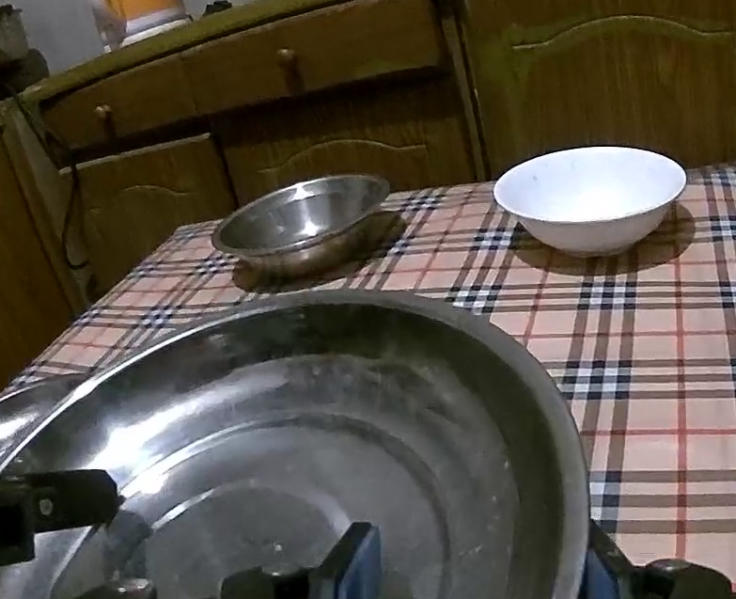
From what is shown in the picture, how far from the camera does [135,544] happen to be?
20.2cm

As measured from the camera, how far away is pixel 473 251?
0.595m

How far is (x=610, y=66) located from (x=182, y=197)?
675mm

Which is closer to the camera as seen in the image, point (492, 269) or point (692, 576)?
point (692, 576)

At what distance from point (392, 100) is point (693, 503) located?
2.355ft

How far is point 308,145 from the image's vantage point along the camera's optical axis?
0.980 m

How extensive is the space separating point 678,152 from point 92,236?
0.987 m

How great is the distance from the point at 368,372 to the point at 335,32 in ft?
2.420

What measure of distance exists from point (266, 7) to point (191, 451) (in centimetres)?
80.5

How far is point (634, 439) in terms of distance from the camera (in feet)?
1.135

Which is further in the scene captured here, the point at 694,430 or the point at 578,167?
the point at 578,167

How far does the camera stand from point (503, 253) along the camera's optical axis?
22.89 inches

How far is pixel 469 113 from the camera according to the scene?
2.868 ft

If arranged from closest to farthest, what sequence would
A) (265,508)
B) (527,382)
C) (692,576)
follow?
1. (692,576)
2. (527,382)
3. (265,508)

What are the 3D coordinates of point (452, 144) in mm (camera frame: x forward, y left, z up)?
(901, -107, 204)

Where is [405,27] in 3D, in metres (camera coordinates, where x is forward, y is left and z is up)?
(0.820, -0.039, 0.335)

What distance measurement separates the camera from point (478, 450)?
0.174m

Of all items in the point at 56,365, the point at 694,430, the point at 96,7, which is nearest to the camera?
the point at 694,430

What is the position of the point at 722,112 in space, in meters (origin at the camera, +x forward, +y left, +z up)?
(0.730, -0.407, 0.230)

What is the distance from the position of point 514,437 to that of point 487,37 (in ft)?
2.436

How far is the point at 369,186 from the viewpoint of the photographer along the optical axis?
67.2 cm

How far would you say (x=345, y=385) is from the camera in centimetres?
21.8

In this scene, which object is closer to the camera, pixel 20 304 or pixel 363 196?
pixel 363 196
